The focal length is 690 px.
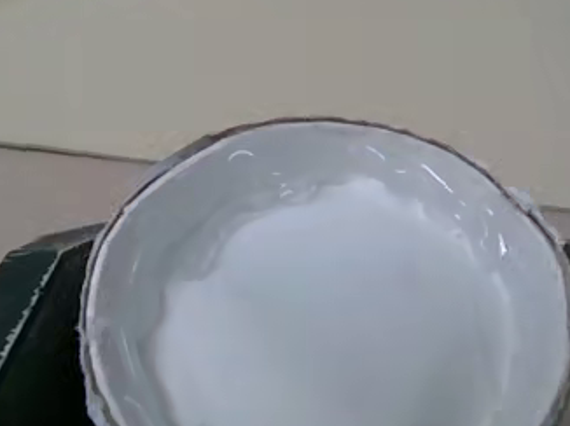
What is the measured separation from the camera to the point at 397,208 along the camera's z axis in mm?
83

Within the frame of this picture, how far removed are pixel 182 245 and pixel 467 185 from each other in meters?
0.03

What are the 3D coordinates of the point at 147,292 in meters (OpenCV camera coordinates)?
(-0.015, 0.009, 0.075)

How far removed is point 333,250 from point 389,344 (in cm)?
1.3

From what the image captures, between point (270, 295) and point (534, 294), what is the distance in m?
0.03

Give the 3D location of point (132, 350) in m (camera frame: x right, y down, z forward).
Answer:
(-0.016, 0.014, 0.071)

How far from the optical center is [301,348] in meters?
0.07

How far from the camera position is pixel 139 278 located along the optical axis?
0.247 ft

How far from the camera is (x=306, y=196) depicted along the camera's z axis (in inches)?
3.33

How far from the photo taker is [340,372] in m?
0.07

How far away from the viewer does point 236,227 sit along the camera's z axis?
0.08m

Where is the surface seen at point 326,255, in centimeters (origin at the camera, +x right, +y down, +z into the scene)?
(0.5, 0.5, 7.9)

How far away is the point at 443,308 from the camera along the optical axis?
2.98 inches

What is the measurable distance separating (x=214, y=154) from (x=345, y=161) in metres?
0.02

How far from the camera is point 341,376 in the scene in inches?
2.85

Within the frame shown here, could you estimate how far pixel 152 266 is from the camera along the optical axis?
0.08 metres
